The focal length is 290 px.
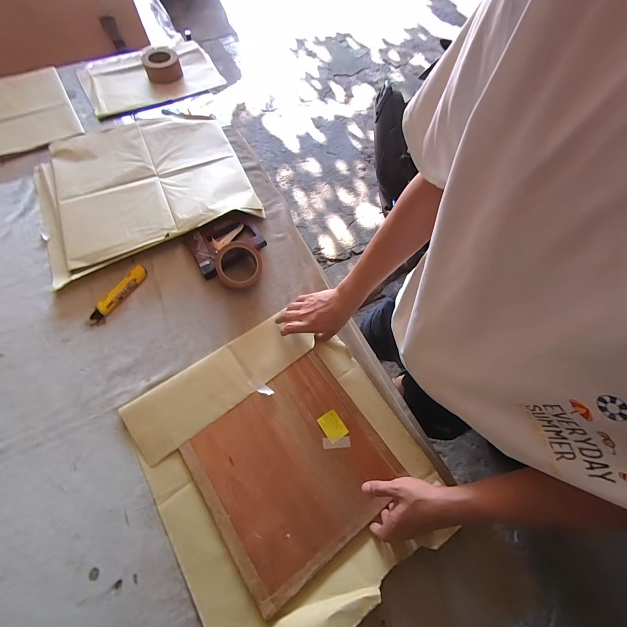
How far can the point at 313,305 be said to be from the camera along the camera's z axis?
1.806 ft

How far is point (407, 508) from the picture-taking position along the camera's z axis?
1.304 feet

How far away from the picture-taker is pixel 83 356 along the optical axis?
1.887ft

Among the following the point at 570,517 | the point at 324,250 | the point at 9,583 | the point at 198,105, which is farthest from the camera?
the point at 324,250

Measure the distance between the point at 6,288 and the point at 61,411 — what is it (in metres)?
0.323

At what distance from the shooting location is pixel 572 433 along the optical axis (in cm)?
24.7

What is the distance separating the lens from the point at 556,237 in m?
0.195

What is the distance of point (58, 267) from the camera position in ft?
2.119

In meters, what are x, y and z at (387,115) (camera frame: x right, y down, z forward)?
(0.335, -0.900, 1.323)

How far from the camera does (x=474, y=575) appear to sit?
1.547ft

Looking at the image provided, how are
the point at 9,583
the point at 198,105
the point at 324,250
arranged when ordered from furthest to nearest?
the point at 324,250
the point at 198,105
the point at 9,583

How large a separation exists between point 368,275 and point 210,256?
373 millimetres

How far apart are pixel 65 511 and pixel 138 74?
1232mm

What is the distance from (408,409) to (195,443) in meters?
0.399

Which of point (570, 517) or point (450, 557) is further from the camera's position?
point (450, 557)

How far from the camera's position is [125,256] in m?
0.653

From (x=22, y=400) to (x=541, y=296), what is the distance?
79.7 centimetres

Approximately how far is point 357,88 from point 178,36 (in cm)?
128.7

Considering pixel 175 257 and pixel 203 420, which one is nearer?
pixel 203 420

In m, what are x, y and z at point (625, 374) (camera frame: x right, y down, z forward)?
(0.202, 0.040, 0.189)

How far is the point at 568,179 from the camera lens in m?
0.180

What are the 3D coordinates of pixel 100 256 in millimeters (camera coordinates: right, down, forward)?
(-480, -127, 653)
